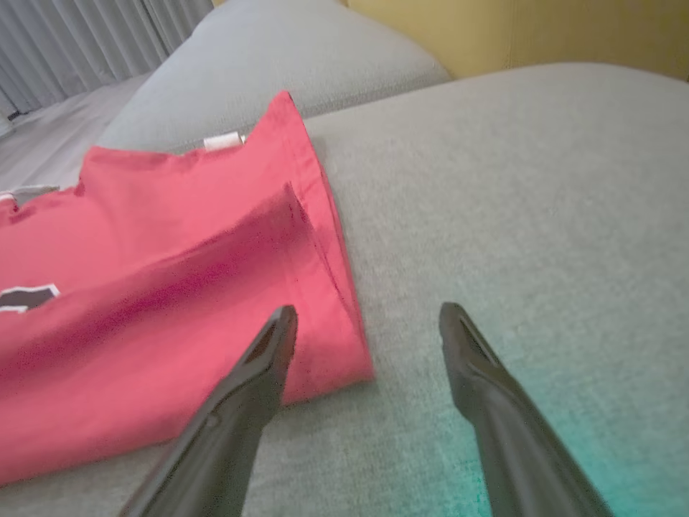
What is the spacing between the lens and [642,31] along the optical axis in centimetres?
41.8

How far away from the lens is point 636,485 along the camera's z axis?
0.077m

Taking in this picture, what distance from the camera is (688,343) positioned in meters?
0.099

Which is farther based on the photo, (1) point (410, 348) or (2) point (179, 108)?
(2) point (179, 108)

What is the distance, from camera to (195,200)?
0.220 m

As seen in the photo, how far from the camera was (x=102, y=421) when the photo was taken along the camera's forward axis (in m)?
0.106

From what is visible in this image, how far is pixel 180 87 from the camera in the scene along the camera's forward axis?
580 mm

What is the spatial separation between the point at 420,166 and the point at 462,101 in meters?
0.106

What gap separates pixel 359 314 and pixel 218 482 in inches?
2.98

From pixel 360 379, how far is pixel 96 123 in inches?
106.69

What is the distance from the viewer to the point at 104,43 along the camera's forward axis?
2996mm

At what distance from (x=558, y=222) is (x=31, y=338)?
8.21 inches

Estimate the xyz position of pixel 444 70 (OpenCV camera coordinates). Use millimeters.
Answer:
(143, -267, 517)

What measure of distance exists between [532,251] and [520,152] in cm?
8.2

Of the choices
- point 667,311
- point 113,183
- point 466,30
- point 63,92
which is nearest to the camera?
point 667,311

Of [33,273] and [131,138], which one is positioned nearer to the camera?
[33,273]

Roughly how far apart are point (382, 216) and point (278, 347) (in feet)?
0.327

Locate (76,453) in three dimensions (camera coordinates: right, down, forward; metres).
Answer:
(-0.081, 0.058, 0.103)

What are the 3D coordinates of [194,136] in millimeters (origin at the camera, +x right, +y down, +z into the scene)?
(-197, -160, 489)

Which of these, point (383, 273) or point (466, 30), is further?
point (466, 30)

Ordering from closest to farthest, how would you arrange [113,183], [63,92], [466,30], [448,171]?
[448,171] → [113,183] → [466,30] → [63,92]

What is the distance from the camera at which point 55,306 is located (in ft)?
0.433

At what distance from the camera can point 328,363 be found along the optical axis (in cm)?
10.8
